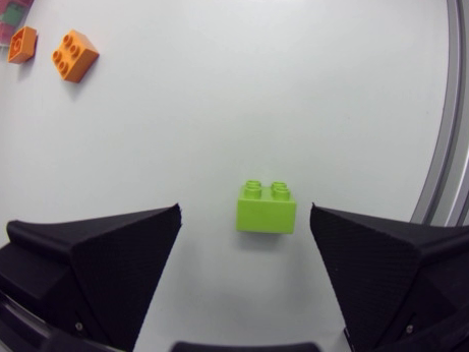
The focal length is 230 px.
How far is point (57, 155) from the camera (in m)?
0.157
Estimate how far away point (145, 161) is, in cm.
15.3
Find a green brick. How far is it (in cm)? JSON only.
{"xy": [267, 206], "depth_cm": 11.7}
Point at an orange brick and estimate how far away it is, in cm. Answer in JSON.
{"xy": [74, 56], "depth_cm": 12.9}
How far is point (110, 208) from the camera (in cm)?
15.8
